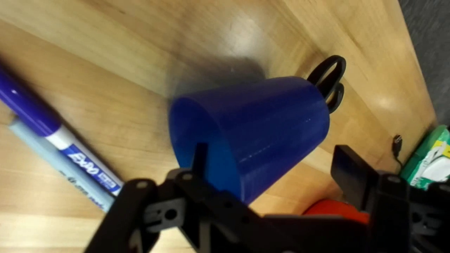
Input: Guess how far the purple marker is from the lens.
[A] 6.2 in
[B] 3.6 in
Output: A
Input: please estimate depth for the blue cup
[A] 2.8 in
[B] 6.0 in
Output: B
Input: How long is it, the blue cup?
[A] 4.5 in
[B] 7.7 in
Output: A
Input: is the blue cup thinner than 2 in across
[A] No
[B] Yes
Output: A
